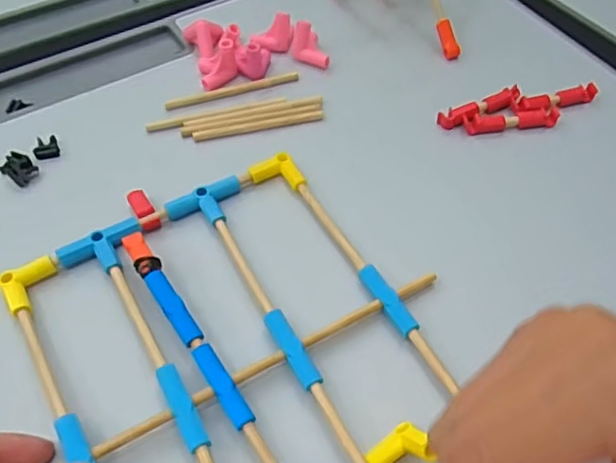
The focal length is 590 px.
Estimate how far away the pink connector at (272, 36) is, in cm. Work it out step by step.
Opposite edges: (250, 37), (293, 37)
True size ≈ 2.8 cm
Size in the image = 293 - 250 = 43 px
Depth = focal length · true size / size in the image = 590 · 2.8 / 43 = 38.4 cm
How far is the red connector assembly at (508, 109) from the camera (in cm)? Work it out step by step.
Opposite edges: (436, 117), (593, 100)
True size ≈ 9.8 cm
Size in the image = √((593 - 436)² + (117 - 100)²) = 158 px
Depth = focal length · true size / size in the image = 590 · 9.8 / 158 = 36.6 cm
